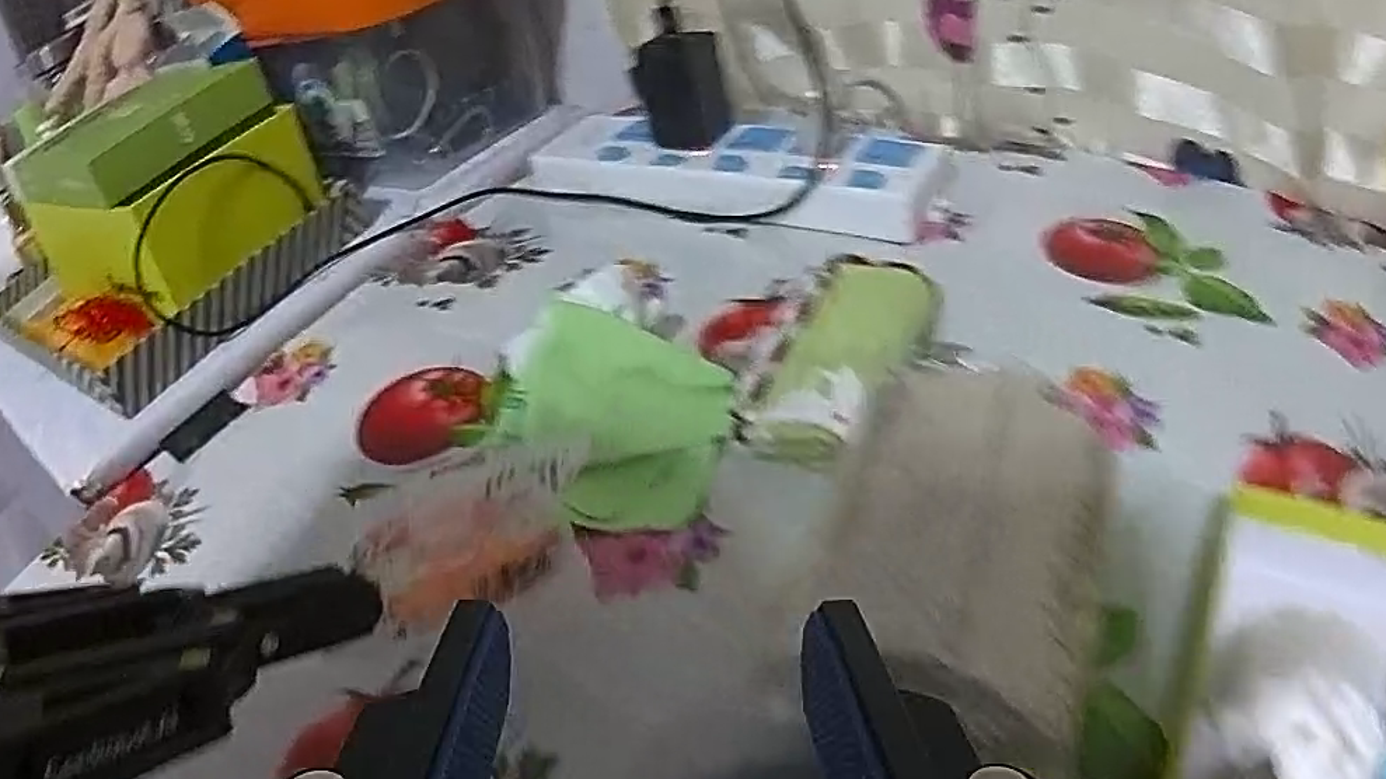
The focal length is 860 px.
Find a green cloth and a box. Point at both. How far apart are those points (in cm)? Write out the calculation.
Green cloth: at (601, 387), depth ≈ 27.5 cm
Box: at (111, 153), depth ≈ 38.1 cm
Gap in the image plane ≈ 30.2 cm
Depth gap = 38.1 − 27.5 = 10.6 cm
Distance = √(gap in the image plane² + depth gap²) = √(30.2² + 10.6²) = 32.0 cm
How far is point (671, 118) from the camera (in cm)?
41.8
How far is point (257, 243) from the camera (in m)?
0.453
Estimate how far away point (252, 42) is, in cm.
48.6
